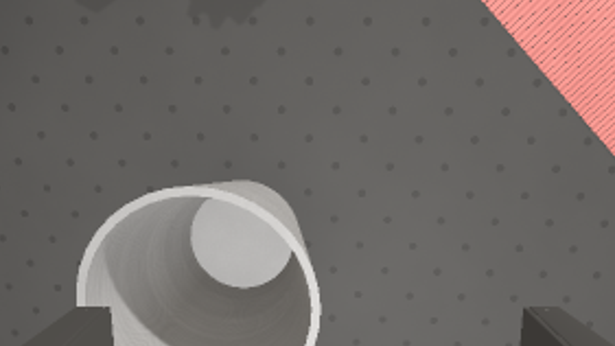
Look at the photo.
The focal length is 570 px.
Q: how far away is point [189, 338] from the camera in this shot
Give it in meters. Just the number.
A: 0.233
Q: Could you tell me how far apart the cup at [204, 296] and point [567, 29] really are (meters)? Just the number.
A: 0.844
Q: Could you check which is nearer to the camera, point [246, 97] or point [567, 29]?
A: point [246, 97]
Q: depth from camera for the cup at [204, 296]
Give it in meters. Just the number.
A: 0.268
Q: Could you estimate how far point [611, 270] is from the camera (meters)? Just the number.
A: 0.284
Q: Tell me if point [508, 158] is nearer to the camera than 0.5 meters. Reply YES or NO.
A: YES
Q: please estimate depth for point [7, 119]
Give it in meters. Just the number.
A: 0.287
